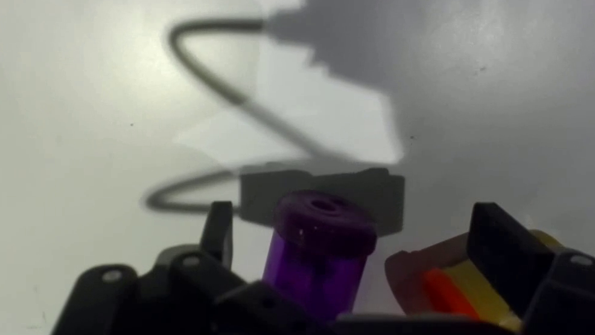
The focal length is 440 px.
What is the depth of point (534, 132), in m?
0.20
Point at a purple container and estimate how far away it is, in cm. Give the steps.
Location: (324, 237)
Endpoints: (272, 237), (363, 270)
Size in pixels = sqrt((363 - 272)^2 + (270 - 237)^2) = 97 px
Actual size: about 4.2 cm
Distance = focal length * actual size / size in pixels = 440 * 4.2 / 97 = 19.1 cm
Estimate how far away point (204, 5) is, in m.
0.20
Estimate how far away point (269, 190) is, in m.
0.22
